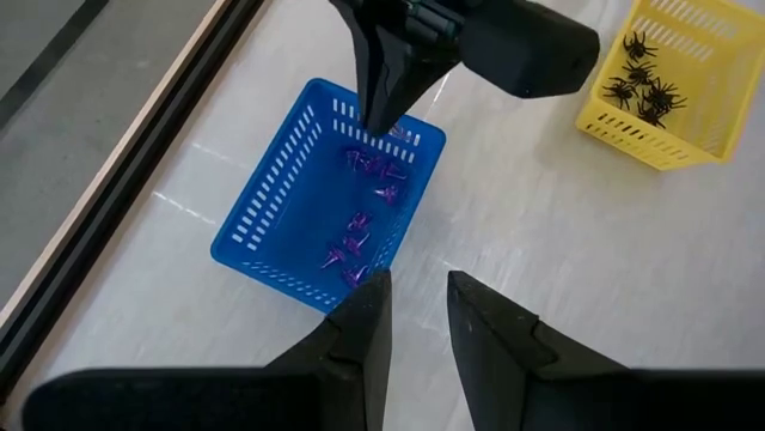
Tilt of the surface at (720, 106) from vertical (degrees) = 6 degrees
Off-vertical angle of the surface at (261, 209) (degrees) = 9 degrees
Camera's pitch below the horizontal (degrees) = 75 degrees
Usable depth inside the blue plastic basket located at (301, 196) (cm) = 6 centimetres
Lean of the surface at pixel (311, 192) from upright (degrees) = 85 degrees
